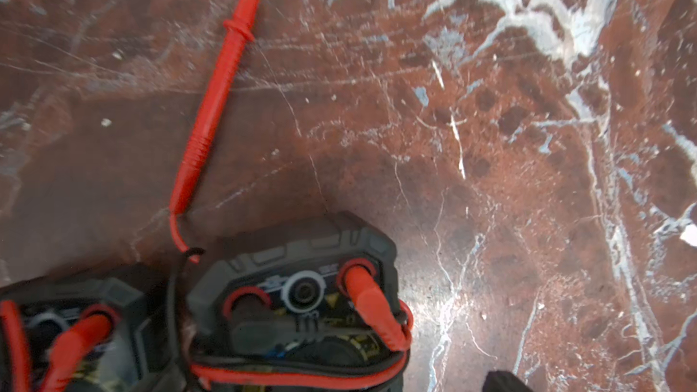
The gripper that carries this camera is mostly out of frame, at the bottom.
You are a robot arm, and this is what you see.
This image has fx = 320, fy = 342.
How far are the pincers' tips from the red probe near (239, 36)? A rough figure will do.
12cm

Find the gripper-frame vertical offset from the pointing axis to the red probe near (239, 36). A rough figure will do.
9cm up

